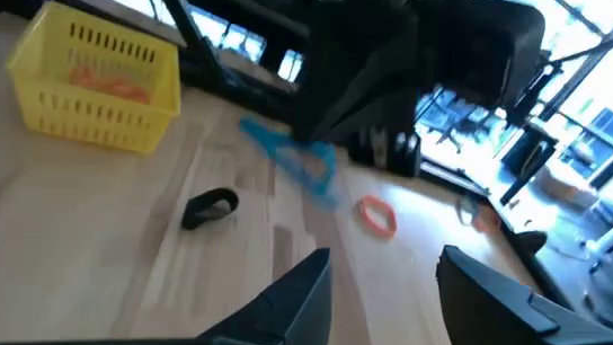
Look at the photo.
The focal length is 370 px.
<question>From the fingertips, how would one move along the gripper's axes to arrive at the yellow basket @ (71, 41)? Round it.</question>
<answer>29 centimetres left, then 8 centimetres up, then 29 centimetres forward</answer>
